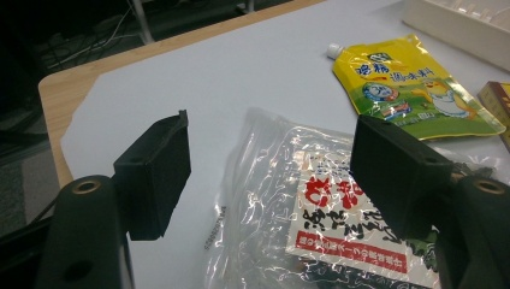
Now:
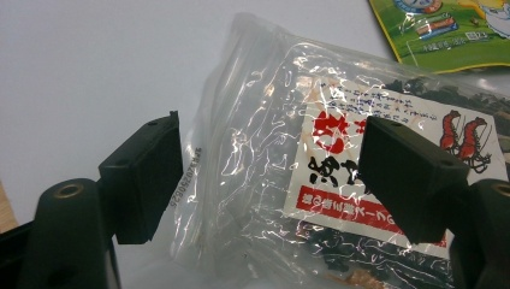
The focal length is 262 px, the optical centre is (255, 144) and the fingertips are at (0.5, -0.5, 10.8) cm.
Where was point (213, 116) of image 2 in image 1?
[234, 182]
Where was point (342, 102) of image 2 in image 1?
[326, 169]
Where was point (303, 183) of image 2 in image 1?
[300, 229]
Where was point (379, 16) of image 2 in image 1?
[355, 103]
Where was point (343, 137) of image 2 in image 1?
[327, 195]
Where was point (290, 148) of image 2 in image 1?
[289, 204]
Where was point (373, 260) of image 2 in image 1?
[352, 284]
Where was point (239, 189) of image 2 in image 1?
[253, 233]
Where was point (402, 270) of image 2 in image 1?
out of view
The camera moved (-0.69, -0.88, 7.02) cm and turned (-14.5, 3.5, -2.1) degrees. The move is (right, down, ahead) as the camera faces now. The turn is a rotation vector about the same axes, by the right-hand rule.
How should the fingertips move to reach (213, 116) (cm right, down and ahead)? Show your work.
Same point in image 1: (234, 182)
Lens distortion: small
With the camera's turn undone = (234, 182) rotated by (14.5, -3.5, 2.1) degrees = (218, 114)
Disparity in x = 218 − 213 = 5 px, too small to triangulate
Depth by eye ≈ 18.8 cm
Right of the camera = (x − centre x) × depth ÷ focal length = (213 − 255) × 18.8 ÷ 262 = -3.0 cm
Down from the camera = (y − centre y) × depth ÷ focal length = (116 − 144) × 18.8 ÷ 262 = -2.0 cm
From the fingertips = (right, down, depth) − fingertips = (-3.0, -2.0, 18.8) − (0.5, -0.5, 10.8) = (-3.5, -1.5, 8.0) cm
Between the fingers? no
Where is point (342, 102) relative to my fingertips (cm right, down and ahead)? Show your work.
Same point in image 1: (326, 169)
Lens distortion: small
With the camera's turn undone = (326, 169) rotated by (14.5, -3.5, 2.1) degrees = (310, 105)
Disparity in x = 310 − 342 = -32 px
Pixels from centre = 310 − 255 = 55 px
Depth = (focal length × move right − pixels from centre × move ahead) ÷ disparity = (262 × (-0.69) − 55 × 7.02) ÷ (-32) = (-180.78 − 386.1) ÷ (-32) = -566.88 ÷ (-32) = 17.7 cm
Right of the camera = (x − centre x) × depth ÷ focal length = (342 − 255) × 17.7 ÷ 262 = 5.9 cm
Down from the camera = (y − centre y) × depth ÷ focal length = (102 − 144) × 17.7 ÷ 262 = -2.8 cm
From the fingertips = (right, down, depth) − fingertips = (5.9, -2.8, 17.7) − (0.5, -0.5, 10.8) = (5.4, -2.3, 6.9) cm
Between the fingers? no
